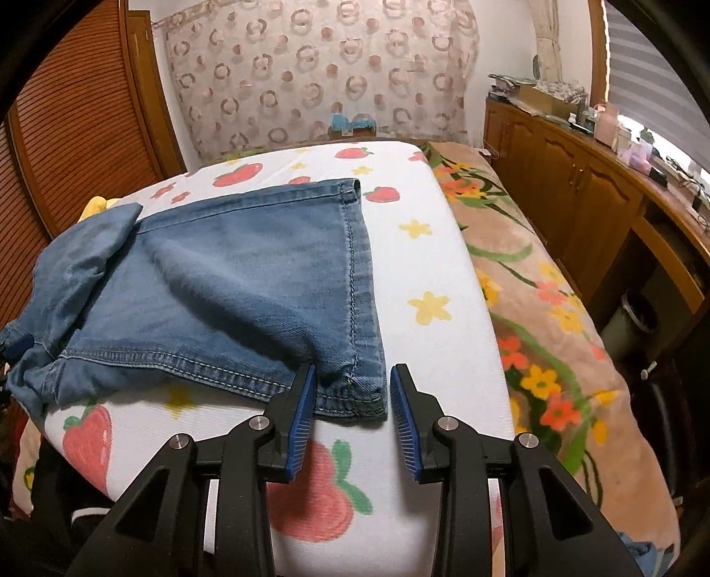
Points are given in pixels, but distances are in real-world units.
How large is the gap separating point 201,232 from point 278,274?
103 mm

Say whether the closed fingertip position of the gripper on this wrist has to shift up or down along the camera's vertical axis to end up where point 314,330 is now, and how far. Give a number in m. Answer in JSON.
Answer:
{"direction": "up", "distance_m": 0.025}

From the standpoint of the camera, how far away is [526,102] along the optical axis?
3.484 ft

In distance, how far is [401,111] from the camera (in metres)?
1.614

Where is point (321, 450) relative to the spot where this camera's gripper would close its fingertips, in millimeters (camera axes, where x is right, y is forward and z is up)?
(-14, -21, -26)

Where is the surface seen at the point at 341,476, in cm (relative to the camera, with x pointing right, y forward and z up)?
(-0.4, 10.1, -7.1)

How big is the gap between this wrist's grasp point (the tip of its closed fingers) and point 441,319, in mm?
54

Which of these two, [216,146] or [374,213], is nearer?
[374,213]

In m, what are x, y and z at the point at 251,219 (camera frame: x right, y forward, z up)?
(-0.081, 0.208, 0.070)

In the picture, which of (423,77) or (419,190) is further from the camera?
(423,77)

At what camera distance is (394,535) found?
3.17 inches

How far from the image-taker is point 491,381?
0.113 m

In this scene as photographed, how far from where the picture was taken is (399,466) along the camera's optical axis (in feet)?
0.331

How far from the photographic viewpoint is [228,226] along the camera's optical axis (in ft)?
0.676

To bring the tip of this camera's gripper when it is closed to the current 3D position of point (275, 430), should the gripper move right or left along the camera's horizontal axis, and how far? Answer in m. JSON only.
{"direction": "left", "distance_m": 0.024}

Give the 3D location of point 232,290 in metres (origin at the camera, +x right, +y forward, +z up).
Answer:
(-0.064, 0.140, 0.008)

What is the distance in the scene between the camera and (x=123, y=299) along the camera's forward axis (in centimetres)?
16.7

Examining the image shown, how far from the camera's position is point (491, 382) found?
4.42 inches

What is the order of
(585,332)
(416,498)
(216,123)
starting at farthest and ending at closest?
1. (216,123)
2. (585,332)
3. (416,498)

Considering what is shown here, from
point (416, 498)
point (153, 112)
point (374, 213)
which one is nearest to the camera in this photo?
point (416, 498)

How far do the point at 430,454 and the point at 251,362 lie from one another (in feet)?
0.310

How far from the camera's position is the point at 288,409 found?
3.43 inches

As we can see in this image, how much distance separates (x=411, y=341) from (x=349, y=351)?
3.1 cm

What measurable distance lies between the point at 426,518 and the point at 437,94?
217.2 centimetres

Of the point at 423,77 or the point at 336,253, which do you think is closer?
the point at 336,253

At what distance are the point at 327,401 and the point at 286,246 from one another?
109mm

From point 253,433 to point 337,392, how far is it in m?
0.050
